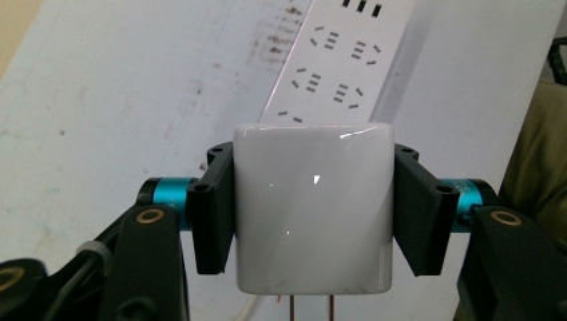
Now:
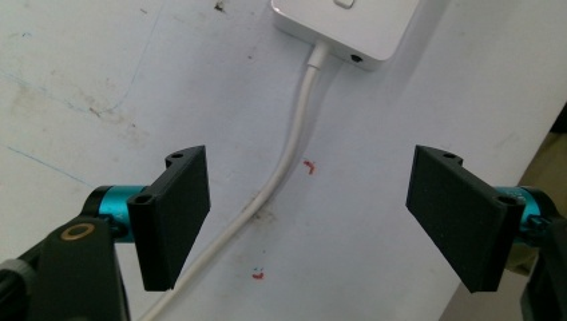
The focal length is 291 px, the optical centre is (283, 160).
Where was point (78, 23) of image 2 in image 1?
[95, 182]
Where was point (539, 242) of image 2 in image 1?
on the gripper
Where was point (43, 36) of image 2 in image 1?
[68, 192]
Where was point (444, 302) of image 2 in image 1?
out of view
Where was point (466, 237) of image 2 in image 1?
on the gripper
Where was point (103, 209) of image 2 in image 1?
on the gripper
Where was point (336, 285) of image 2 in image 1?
out of view
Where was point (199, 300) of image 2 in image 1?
out of view
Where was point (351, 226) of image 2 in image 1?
out of view
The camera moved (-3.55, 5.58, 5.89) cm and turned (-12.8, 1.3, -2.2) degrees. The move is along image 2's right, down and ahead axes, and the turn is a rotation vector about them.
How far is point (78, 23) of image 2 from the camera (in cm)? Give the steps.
Match in image 1: (95, 182)
Lens distortion: small
With the camera's turn undone = (95, 182) rotated by (12.8, -1.3, 2.2) degrees = (84, 109)
Disparity in y = 109 - 23 = 86 px
Pixels from centre = 109 - 160 = -51 px
Depth = (focal length · move down - pixels from centre · move ahead) / disparity = (291 · 5.58 - (-51) · 5.89) / 86 = (1623.78 - (-300.39)) / 86 = 1924.17 / 86 = 22.4 cm
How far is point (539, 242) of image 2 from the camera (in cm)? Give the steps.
Match in image 1: it moves with the camera, so can't triangulate
Estimated depth ≈ 7.1 cm
